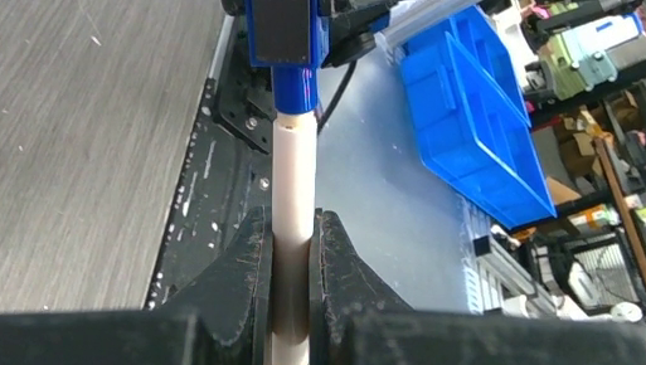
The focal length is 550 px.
| further back: the surface at (606, 324) or the surface at (514, 203) | The surface at (514, 203). |
| 3D dist the surface at (606, 324) to the surface at (165, 56) | 44 centimetres. |
| the surface at (514, 203)–the surface at (431, 348) distance | 90 centimetres. |
| deeper object, the surface at (165, 56) vs the surface at (28, 230) | The surface at (165, 56). |
| the surface at (431, 348) depth (from camera) | 3 centimetres. |
| farther object (the surface at (258, 321) | the surface at (394, 142)) | The surface at (394, 142). |
